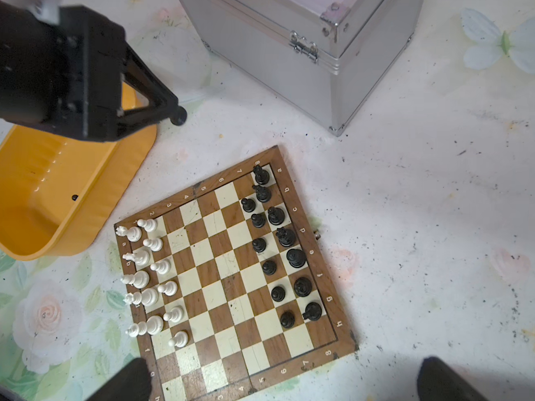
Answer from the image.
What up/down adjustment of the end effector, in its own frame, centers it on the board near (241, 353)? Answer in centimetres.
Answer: Down 17.7 centimetres
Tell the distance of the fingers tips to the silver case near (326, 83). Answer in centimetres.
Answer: 24.7 centimetres
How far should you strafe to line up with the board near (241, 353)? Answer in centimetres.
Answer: Left 4.5 centimetres
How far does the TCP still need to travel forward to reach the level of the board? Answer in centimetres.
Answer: 14.6 centimetres
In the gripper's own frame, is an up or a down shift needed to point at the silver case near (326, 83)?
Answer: Up
